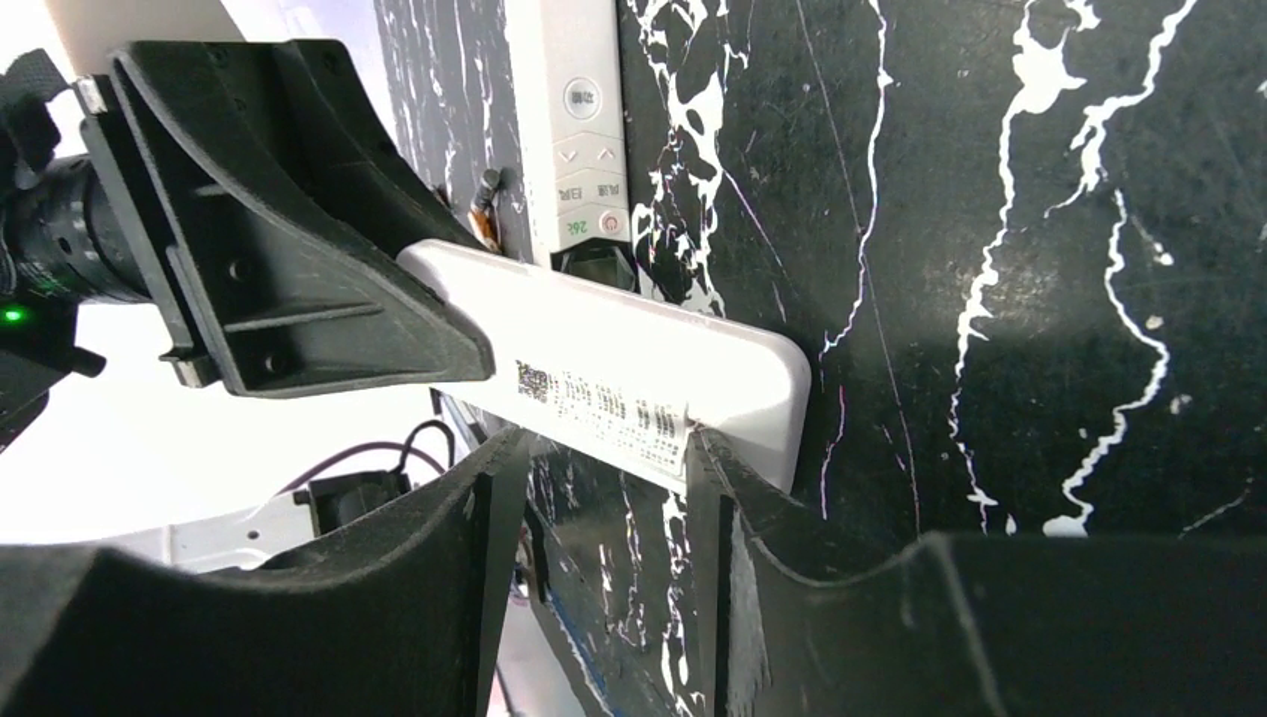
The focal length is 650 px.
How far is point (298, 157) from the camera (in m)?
0.21
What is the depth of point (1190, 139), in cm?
7.7
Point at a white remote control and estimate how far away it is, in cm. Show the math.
Position in the image: (565, 56)
Opposite edges: (520, 134), (621, 127)
Size in pixels = √((621 - 520)² + (134 - 127)²) = 101 px
Actual size ≈ 3.3 cm
Depth = focal length · actual size / size in pixels = 650 · 3.3 / 101 = 21.2 cm
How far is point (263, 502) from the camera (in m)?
0.45
